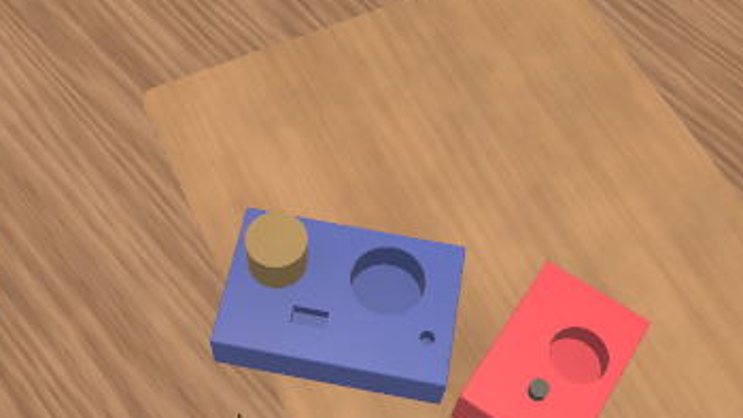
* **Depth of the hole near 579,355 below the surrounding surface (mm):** 15
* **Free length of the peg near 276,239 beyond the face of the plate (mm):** 23
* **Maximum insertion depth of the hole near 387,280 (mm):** 20
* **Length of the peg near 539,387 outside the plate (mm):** 6
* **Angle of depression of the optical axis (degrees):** 60
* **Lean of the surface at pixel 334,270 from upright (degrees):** 90
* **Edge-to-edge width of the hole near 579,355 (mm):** 28
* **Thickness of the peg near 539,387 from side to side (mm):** 9
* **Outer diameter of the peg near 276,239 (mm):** 29
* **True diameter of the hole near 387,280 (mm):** 37
